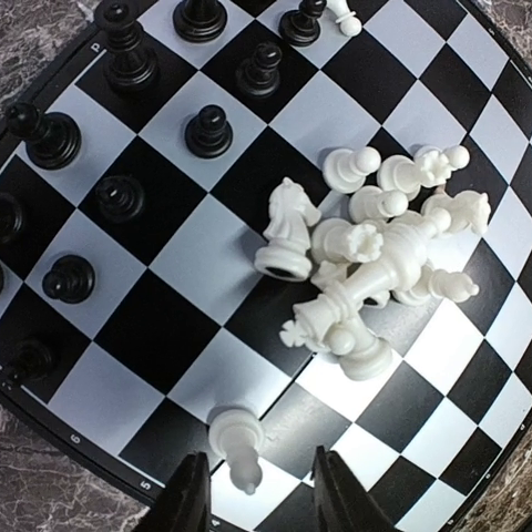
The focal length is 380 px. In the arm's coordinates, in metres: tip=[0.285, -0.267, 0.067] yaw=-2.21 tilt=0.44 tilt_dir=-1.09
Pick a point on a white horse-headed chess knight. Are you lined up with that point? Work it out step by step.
White horse-headed chess knight: pixel (283, 259)
Where the gripper would land: (244, 426)
Gap right in the picture ≈ 0.011 m
Gap up in the picture ≈ 0.056 m
Picture right, in the arm's axes = (cos(yaw), sin(yaw)) = (cos(-2.21), sin(-2.21)) = (-0.597, -0.803)
Picture up, in the arm's axes = (-sin(yaw), cos(yaw)) = (0.803, -0.597)
Move = gap right · picture right + gap up · picture up = 0.011 · (-0.597, -0.803) + 0.056 · (0.803, -0.597) = (0.038, -0.042) m
Target = tip + move = (0.285, -0.267) + (0.038, -0.042) = (0.323, -0.309) m
Distance to move = √(0.038² + (-0.042)²) = 0.057 m
Lined up (within 0.02 m)? 0.057 ≥ 0.02, so no
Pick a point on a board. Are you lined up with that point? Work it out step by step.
Board: pixel (172, 343)
Where the gripper would land: (244, 426)
Gap right in the picture ≈ -0.022 m
Gap up in the picture ≈ 0.028 m
Picture right, in the arm's axes = (cos(yaw), sin(yaw)) = (cos(-2.21), sin(-2.21)) = (-0.597, -0.803)
Picture up, in the arm's axes = (-sin(yaw), cos(yaw)) = (0.803, -0.597)
Move = gap right · picture right + gap up · picture up = -0.022 · (-0.597, -0.803) + 0.028 · (0.803, -0.597) = (0.036, 0.001) m
Target = tip + move = (0.285, -0.267) + (0.036, 0.001) = (0.321, -0.266) m
Distance to move = √(0.036² + 0.001²) = 0.036 m
Lined up (within 0.02 m)? 0.036 ≥ 0.02, so no
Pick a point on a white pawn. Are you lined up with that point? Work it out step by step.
White pawn: pixel (345, 169)
Where the gripper would land: (244, 426)
Gap right in the picture ≈ 0.035 m
Gap up in the picture ≈ 0.084 m
Picture right, in the arm's axes = (cos(yaw), sin(yaw)) = (cos(-2.21), sin(-2.21)) = (-0.597, -0.803)
Picture up, in the arm's axes = (-sin(yaw), cos(yaw)) = (0.803, -0.597)
Move = gap right · picture right + gap up · picture up = 0.035 · (-0.597, -0.803) + 0.084 · (0.803, -0.597) = (0.047, -0.078) m
Target = tip + move = (0.285, -0.267) + (0.047, -0.078) = (0.332, -0.345) m
Distance to move = √(0.047² + (-0.078)²) = 0.091 m
Lined up (within 0.02 m)? 0.091 ≥ 0.02, so no
